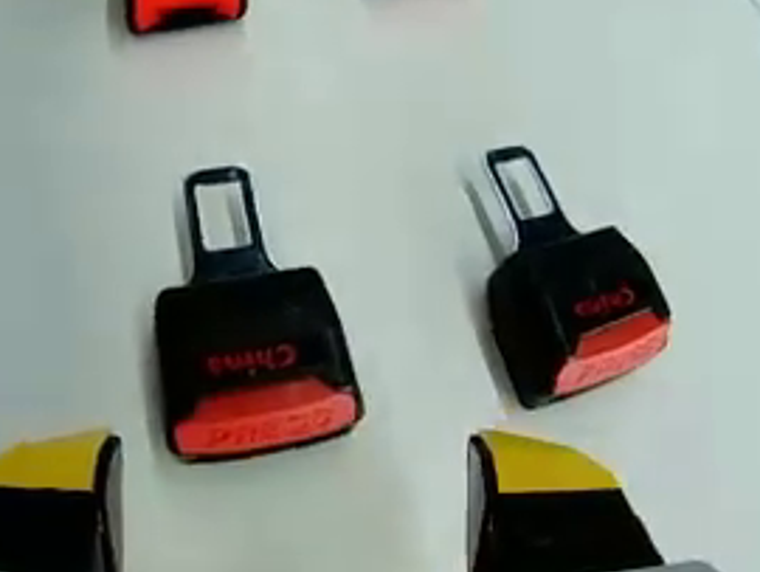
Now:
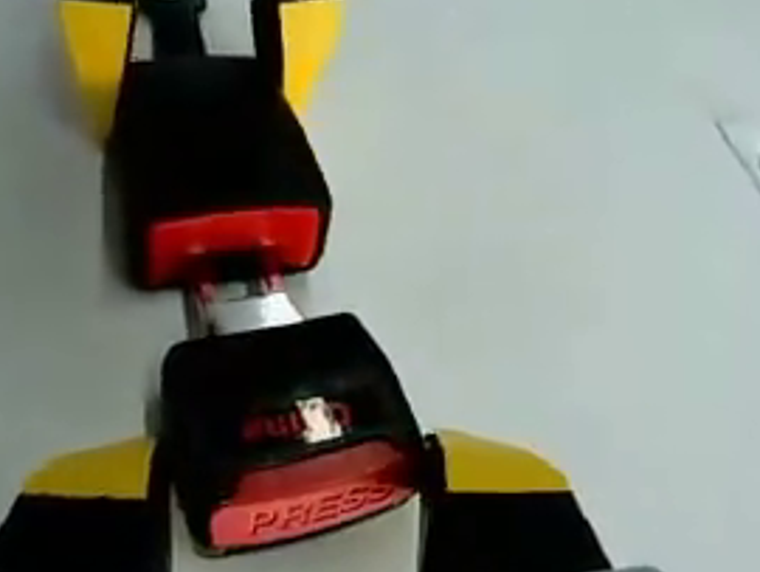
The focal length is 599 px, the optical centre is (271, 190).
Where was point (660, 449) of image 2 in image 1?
[674, 85]
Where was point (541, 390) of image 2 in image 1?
[597, 47]
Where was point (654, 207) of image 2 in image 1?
out of view
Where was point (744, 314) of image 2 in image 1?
[718, 34]
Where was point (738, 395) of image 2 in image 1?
[721, 73]
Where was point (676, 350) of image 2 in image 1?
[674, 42]
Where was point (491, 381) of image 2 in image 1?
[569, 40]
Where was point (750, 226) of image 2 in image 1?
out of view
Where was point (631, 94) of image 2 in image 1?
out of view
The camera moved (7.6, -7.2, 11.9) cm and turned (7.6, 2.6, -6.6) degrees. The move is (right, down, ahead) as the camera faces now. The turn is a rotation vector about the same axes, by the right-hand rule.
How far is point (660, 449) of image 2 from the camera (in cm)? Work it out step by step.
Same point in image 1: (674, 85)
Lens distortion: too large to triangulate
Estimated depth ~ 13.6 cm
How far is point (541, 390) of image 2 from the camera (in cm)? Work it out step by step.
Same point in image 1: (597, 47)
Lens distortion: too large to triangulate
Estimated depth ~ 14.7 cm
